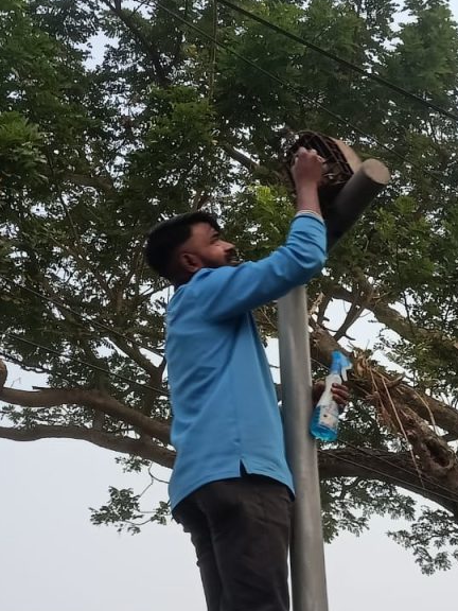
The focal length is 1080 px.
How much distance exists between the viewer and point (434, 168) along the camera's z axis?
9763 millimetres

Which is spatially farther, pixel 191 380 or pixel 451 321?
pixel 451 321

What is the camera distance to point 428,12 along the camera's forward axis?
9.29m

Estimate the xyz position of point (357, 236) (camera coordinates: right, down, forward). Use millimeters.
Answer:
(977, -524, 8272)

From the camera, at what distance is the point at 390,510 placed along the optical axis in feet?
36.3

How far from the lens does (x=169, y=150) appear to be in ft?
26.3

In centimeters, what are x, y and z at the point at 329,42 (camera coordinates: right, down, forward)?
(78, -204, 861)

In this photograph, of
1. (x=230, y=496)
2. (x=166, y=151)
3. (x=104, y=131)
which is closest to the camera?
(x=230, y=496)

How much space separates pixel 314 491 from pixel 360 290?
5.79 meters

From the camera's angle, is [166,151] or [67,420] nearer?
[166,151]

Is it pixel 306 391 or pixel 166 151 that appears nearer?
pixel 306 391

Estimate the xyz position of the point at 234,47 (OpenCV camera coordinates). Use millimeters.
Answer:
(44, -1989, 8524)

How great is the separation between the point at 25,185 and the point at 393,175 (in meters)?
3.54

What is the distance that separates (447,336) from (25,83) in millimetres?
3735

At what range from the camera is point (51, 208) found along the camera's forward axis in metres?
8.51

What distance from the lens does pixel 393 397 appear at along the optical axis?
786 centimetres

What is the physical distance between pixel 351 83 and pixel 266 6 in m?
0.96

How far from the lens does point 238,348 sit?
303 centimetres

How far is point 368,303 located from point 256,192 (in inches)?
53.0

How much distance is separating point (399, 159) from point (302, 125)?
1.06 meters

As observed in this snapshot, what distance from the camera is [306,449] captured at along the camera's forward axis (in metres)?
2.94

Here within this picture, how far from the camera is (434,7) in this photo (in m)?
9.44

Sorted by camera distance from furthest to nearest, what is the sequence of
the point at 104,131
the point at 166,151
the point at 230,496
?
the point at 104,131 → the point at 166,151 → the point at 230,496
